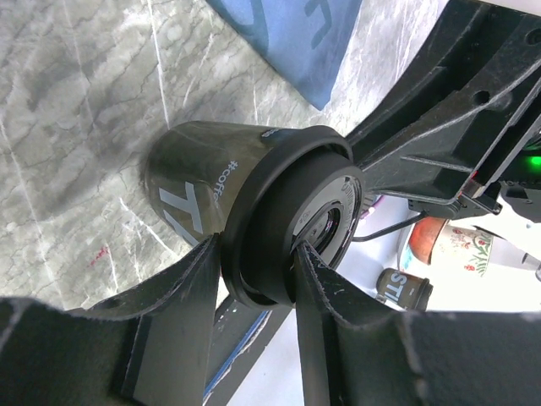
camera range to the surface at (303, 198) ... 4.8 in
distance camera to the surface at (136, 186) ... 7.4 in
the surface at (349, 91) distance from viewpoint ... 13.8 in
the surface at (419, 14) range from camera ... 16.9 in
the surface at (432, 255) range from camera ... 29.4 in
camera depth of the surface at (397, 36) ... 15.7 in
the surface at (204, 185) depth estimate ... 5.8 in
